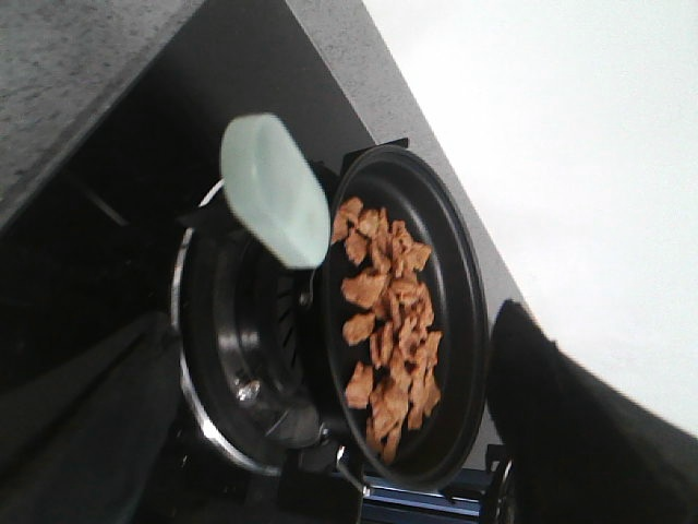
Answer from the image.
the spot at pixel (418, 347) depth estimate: 11.0 inches
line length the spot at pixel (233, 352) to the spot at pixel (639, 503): 8.5 inches
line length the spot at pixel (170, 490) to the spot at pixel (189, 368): 2.1 inches
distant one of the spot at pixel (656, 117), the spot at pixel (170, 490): the spot at pixel (656, 117)
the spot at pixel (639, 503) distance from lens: 2.6 inches
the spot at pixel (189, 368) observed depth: 9.6 inches
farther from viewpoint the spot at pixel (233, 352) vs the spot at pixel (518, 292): the spot at pixel (518, 292)
